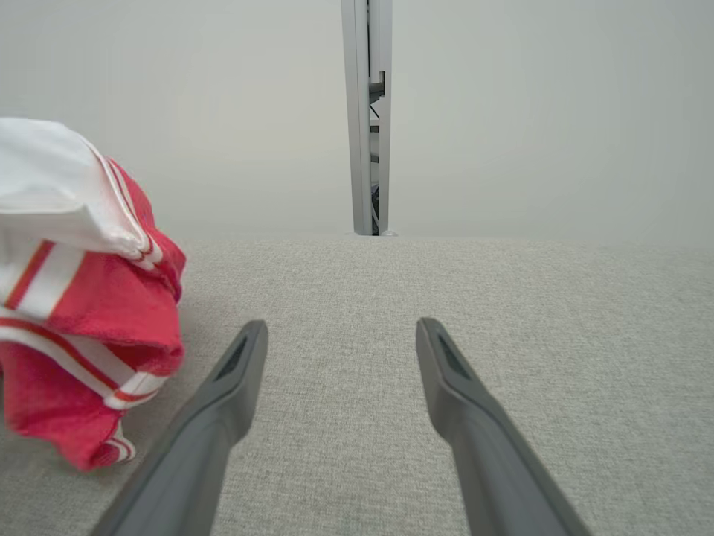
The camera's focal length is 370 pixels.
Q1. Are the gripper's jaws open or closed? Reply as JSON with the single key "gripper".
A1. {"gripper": "open"}

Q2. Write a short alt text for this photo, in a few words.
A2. Gripper near striped red and white cloth

Q3. Can you tell how far pixel (198, 455) is from the camera?
A3. Approx. 62 mm.

Q4. What's nearer the camera in this picture, pixel (560, 283) or pixel (590, 147)?
A4. Pixel (560, 283).

Q5. Quick one: depth of the tabletop located at (337, 298)?
A5. Approx. 287 mm.

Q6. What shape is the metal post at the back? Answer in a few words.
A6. Tall, narrow and straight

